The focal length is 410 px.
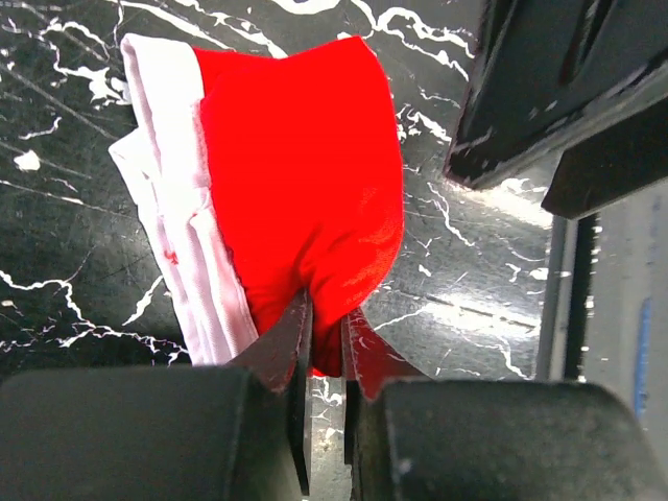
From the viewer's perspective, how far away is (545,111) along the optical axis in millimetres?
88

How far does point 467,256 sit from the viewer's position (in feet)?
0.71

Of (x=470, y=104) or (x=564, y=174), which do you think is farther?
(x=564, y=174)

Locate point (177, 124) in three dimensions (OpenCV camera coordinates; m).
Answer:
(-0.056, -0.046, 0.143)

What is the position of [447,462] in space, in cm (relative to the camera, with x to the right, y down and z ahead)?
(0.8, 1.6, 3.0)

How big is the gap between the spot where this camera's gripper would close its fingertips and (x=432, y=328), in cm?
7.6

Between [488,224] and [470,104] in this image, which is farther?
[488,224]

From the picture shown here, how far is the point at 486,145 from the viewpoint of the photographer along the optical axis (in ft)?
0.33

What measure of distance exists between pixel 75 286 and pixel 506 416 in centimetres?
14.6

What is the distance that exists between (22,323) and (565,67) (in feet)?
0.55

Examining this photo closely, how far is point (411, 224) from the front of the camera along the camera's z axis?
0.20 metres

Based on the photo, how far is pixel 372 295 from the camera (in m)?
0.19

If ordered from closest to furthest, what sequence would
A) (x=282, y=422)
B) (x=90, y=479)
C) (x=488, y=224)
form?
(x=90, y=479) → (x=282, y=422) → (x=488, y=224)

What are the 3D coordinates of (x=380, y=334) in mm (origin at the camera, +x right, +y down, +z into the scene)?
(21, 37, 190)

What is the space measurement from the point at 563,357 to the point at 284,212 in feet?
0.73

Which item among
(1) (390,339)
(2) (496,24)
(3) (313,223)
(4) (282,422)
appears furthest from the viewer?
(1) (390,339)

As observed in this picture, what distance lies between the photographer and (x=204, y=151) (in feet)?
0.46

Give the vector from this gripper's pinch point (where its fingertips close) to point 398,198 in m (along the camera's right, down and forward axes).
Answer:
(0.020, -0.035, -0.032)

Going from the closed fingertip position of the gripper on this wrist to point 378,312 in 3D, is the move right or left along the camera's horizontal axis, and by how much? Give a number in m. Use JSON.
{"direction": "right", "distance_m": 0.022}

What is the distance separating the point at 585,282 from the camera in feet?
0.87

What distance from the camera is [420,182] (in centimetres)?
20.4

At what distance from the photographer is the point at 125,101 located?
14.6 cm

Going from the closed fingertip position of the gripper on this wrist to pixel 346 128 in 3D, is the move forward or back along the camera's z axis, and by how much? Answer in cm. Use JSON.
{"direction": "back", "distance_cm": 3.4}

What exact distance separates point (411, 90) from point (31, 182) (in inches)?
6.59

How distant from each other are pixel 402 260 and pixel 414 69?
0.10 m

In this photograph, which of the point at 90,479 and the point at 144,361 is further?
the point at 144,361

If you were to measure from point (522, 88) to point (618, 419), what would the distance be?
0.08 m
